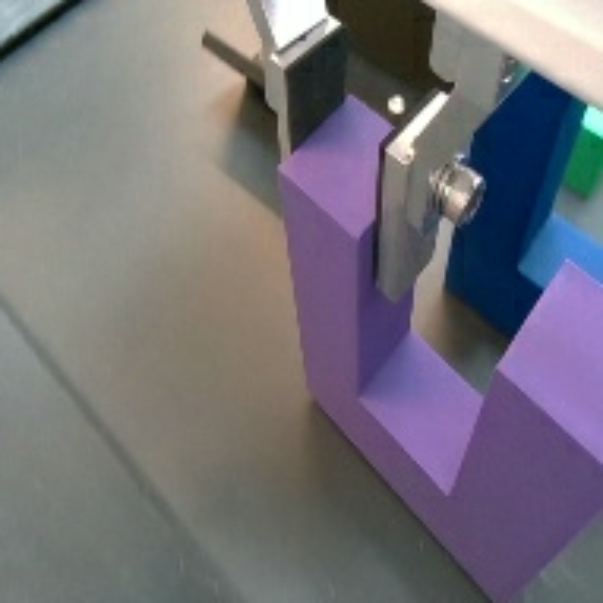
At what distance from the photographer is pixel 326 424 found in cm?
21.2

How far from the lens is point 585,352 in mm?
104

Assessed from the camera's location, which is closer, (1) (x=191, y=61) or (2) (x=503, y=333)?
(2) (x=503, y=333)

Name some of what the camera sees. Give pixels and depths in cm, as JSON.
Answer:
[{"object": "block", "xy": [440, 380], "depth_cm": 17.9}]

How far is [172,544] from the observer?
0.182m

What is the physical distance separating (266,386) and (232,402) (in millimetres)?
16

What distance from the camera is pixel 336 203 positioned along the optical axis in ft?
0.425

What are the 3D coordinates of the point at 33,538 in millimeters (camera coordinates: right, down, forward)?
(-87, 58, 161)

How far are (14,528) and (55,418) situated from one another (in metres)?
0.049

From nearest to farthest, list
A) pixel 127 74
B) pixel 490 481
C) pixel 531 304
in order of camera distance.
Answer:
pixel 490 481 < pixel 531 304 < pixel 127 74

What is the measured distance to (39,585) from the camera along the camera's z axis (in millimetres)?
151

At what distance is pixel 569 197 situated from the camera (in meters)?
0.254

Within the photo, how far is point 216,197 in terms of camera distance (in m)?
0.277

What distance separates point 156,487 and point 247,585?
5.1 cm

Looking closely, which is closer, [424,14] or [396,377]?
[396,377]

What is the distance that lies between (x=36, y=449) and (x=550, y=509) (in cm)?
17.7

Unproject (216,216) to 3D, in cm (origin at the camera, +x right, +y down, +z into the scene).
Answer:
(-4.6, -3.4, 27.1)

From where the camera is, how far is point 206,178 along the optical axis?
0.284 m
